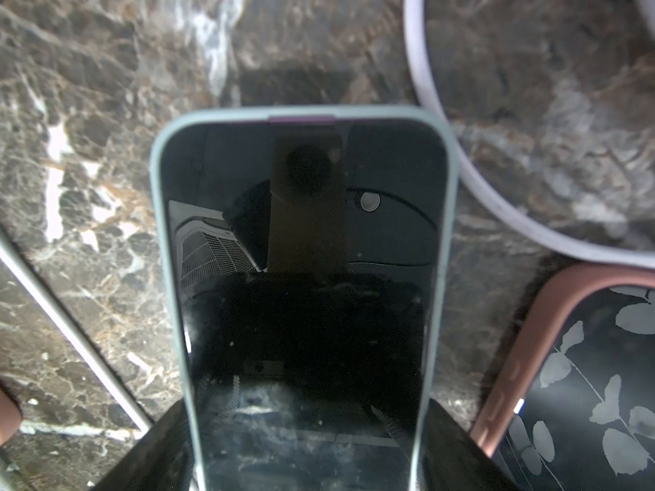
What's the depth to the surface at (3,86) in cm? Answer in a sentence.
The surface at (3,86) appears at a camera distance of 7.7 cm.
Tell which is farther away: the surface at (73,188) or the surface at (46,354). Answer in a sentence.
Between the surface at (73,188) and the surface at (46,354), the object deeper in the scene is the surface at (46,354).
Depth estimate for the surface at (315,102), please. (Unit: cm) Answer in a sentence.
From the lens, the surface at (315,102) is about 7.4 cm away.
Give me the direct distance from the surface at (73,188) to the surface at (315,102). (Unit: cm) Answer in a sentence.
The real-world distance between the surface at (73,188) and the surface at (315,102) is approximately 8.7 cm.
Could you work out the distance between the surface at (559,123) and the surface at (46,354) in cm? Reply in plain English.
Straight-line distance, the surface at (559,123) to the surface at (46,354): 20.3 cm.
